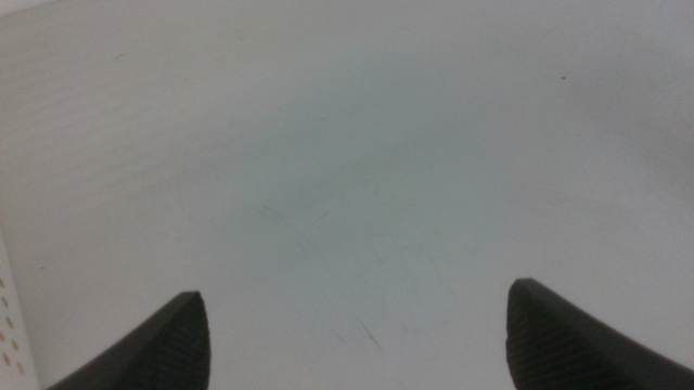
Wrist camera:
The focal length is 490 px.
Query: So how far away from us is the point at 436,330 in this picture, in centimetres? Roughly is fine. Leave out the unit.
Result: 31
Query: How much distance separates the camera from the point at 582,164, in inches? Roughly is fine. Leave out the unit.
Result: 15
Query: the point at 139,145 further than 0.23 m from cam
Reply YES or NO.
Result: YES.
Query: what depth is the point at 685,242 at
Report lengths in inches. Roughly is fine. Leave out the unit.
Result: 14
